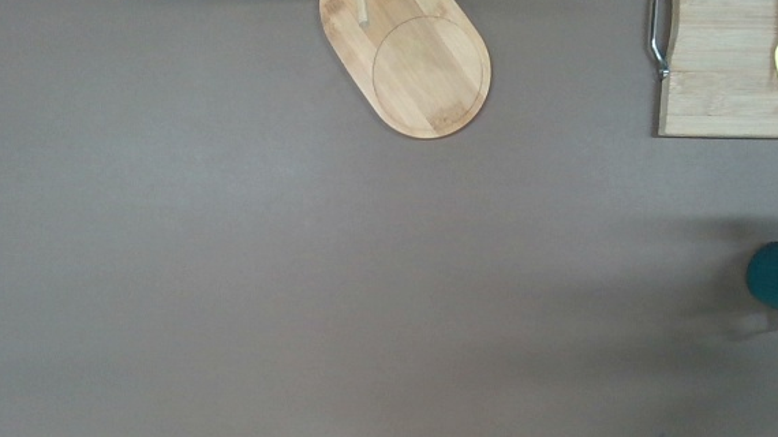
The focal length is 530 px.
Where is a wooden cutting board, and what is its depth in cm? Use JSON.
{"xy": [419, 62], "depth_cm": 57.2}
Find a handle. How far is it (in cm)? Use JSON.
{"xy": [655, 6], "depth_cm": 56.7}
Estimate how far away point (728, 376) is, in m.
0.625
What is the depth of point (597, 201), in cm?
59.9
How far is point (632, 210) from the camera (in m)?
0.600
